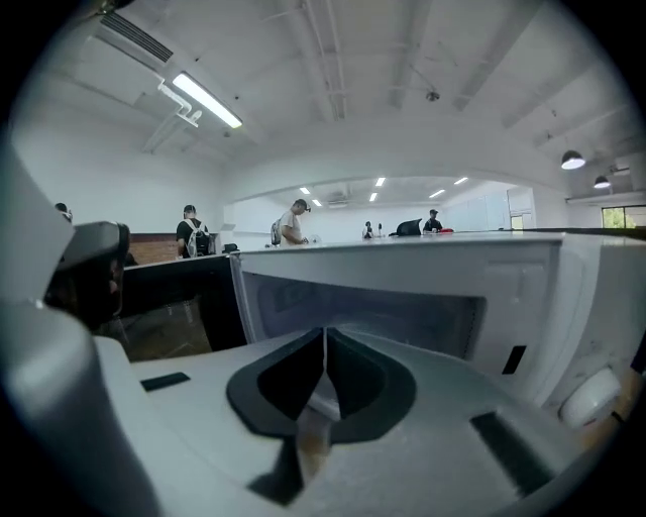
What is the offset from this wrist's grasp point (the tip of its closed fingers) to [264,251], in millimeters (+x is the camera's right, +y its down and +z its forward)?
(-63, -56, 65)

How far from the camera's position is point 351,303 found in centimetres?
42.4

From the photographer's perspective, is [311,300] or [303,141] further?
[303,141]

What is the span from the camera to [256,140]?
2.578 metres

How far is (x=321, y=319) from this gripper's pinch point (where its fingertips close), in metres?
0.307

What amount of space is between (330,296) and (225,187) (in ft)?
12.958

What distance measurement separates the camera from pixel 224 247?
10.614 feet

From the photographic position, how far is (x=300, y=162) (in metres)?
2.703

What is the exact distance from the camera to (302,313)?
1.181 feet

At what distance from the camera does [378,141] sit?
2380 mm

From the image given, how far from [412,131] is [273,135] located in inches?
111.84

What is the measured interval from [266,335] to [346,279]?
0.777ft

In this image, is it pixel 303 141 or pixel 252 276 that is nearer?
pixel 252 276

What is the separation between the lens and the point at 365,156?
247.2 cm

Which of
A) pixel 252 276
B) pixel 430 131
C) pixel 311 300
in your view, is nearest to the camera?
pixel 252 276

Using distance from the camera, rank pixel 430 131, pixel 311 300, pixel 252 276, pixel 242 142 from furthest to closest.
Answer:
pixel 242 142
pixel 430 131
pixel 311 300
pixel 252 276

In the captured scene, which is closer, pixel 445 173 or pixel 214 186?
pixel 445 173

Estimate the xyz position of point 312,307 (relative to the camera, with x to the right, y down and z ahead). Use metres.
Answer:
(-0.032, 0.139, 0.384)

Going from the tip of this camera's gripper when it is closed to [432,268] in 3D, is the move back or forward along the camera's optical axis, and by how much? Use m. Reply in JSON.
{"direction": "back", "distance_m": 0.032}

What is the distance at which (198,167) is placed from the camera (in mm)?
2400

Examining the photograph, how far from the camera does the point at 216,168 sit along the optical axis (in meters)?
2.843

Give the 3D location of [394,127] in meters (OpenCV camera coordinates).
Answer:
(1.335, -2.429, 2.264)

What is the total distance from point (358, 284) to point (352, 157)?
3.068m

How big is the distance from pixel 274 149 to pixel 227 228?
2.111 m

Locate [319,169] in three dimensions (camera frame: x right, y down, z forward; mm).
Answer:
(-95, -1616, 2662)

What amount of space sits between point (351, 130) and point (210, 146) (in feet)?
9.679

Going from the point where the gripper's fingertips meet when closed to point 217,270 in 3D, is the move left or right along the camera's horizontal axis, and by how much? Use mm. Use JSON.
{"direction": "left", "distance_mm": 159}
